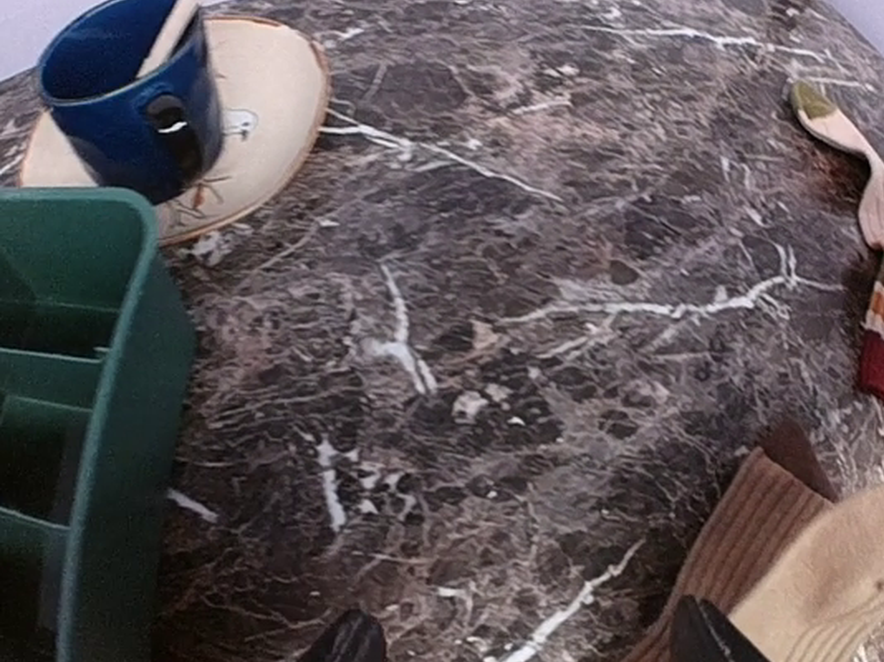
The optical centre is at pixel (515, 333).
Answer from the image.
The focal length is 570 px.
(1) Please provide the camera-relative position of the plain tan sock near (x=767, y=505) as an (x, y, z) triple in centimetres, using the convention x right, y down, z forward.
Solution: (11.8, 8.1, 24.1)
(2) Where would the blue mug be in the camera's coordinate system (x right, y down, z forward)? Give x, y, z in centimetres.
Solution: (-14.0, -7.9, 19.6)
